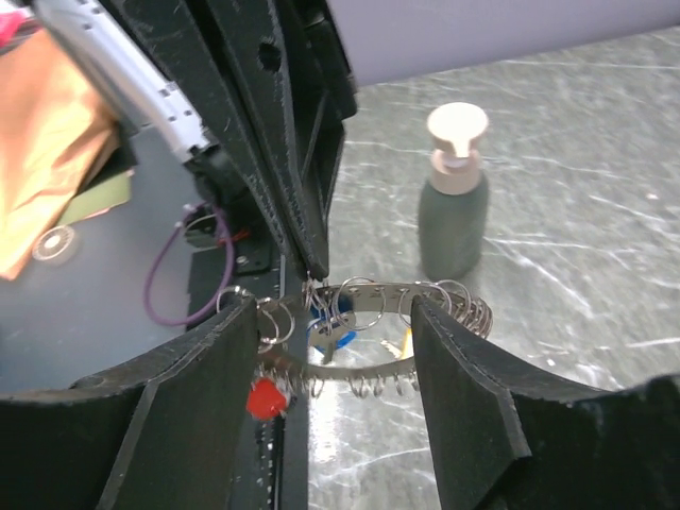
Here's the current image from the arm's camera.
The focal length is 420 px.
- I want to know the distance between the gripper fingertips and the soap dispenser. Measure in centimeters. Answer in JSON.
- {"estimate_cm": 26.8}
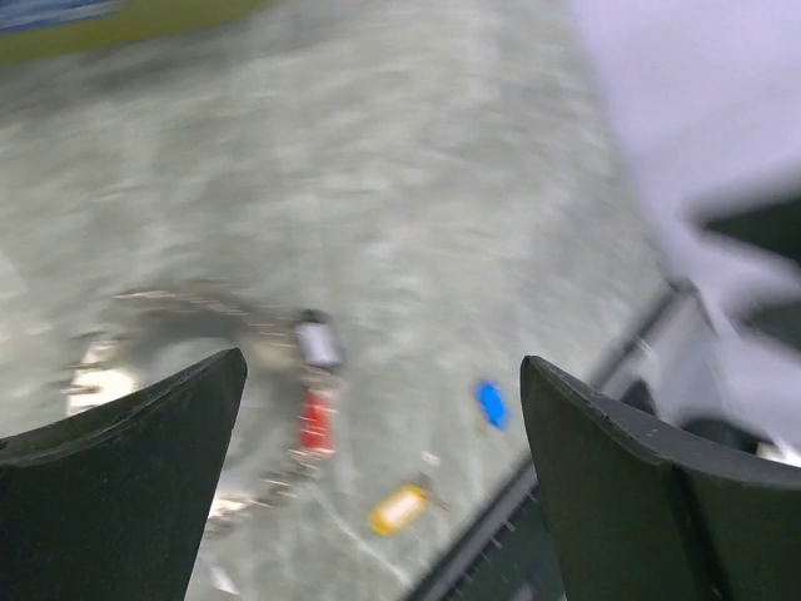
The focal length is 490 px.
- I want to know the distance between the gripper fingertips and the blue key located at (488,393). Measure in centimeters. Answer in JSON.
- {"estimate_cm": 32.0}
